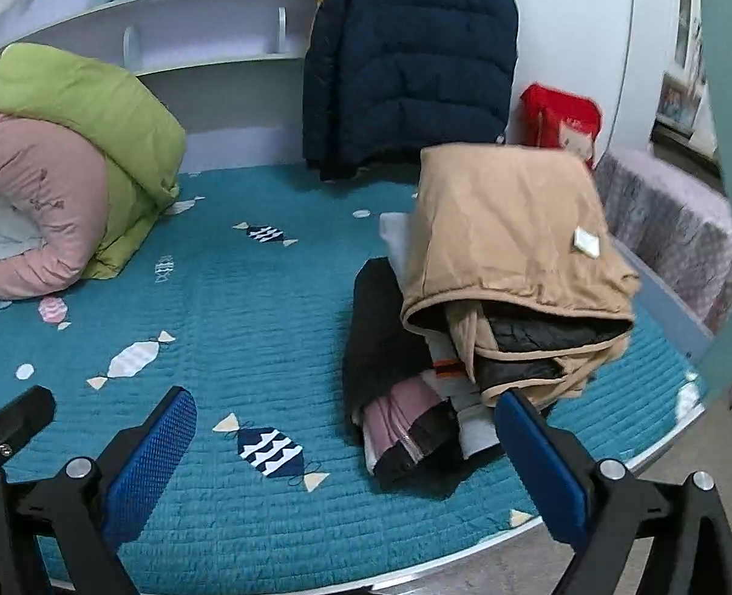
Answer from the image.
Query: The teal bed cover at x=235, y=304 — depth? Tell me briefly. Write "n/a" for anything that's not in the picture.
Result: Around 25.4 in.
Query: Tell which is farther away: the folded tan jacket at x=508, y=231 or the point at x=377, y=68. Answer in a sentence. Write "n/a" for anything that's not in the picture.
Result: The point at x=377, y=68 sits farther back.
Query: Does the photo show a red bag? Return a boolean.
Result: true
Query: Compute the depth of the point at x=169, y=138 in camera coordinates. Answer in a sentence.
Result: I'd say 30.1 in.
